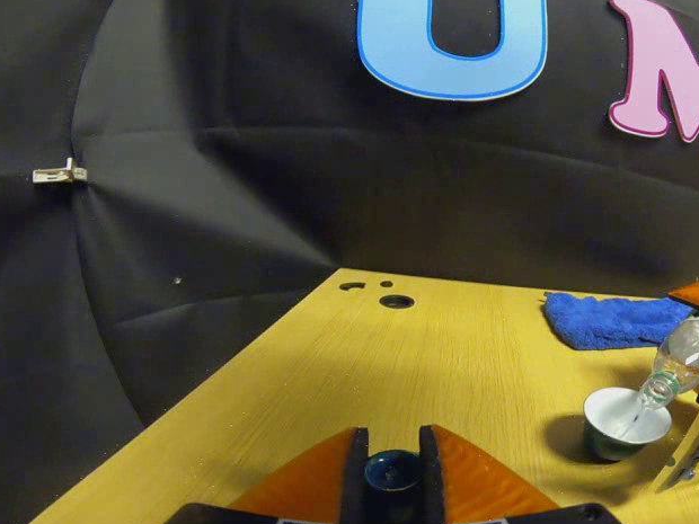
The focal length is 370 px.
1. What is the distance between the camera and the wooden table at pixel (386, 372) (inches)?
15.0 inches
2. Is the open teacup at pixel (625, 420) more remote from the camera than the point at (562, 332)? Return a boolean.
false
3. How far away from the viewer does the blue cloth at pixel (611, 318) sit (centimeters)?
42.7 centimeters
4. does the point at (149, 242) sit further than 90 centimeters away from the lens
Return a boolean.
false
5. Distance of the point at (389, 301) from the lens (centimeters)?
58.8 centimeters
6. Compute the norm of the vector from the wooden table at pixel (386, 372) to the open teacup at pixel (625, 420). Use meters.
0.256 meters
